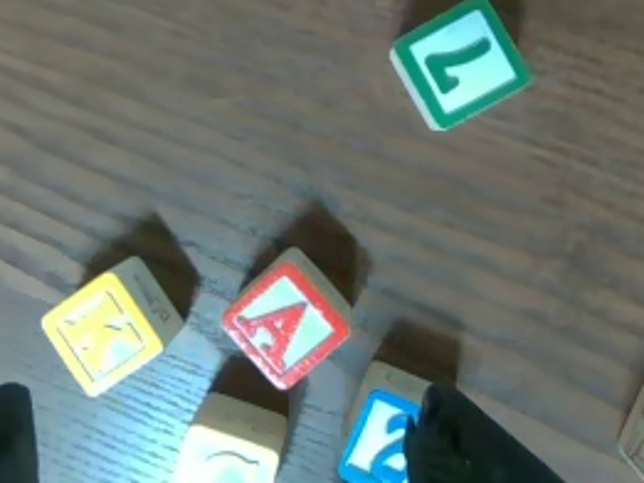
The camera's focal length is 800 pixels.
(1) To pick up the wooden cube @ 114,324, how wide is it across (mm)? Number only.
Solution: 40
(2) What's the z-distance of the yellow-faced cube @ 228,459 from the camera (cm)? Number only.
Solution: 24.4
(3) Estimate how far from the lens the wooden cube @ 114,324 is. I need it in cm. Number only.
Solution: 24.9
